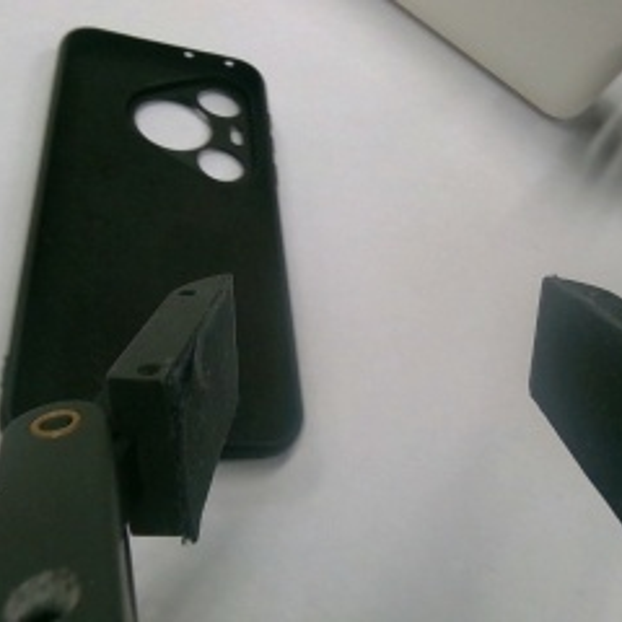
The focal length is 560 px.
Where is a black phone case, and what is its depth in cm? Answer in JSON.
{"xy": [143, 226], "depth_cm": 18.6}
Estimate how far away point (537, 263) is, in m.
0.255
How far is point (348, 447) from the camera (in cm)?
17.3
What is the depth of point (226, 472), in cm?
15.6
